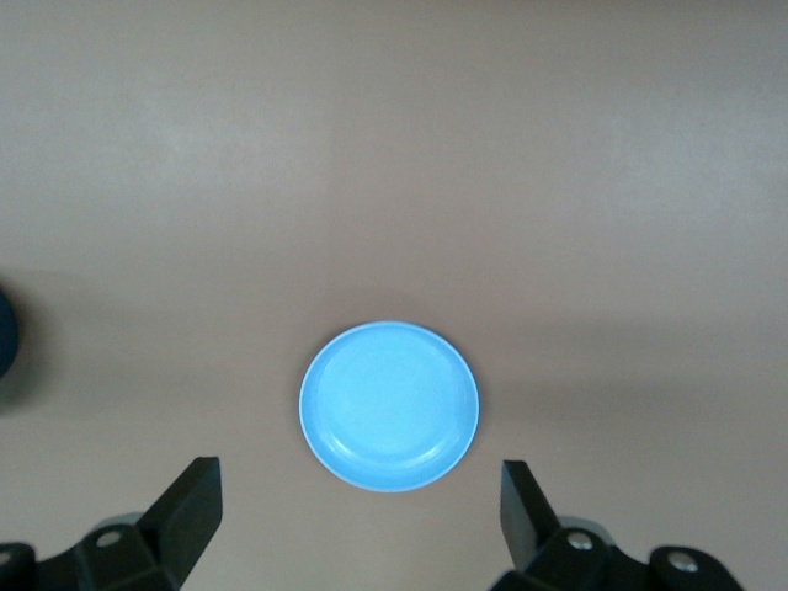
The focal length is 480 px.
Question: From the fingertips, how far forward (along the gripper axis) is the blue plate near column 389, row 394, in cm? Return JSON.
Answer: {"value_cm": 36.2}

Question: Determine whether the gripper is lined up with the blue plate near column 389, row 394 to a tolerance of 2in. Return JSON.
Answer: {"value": false}

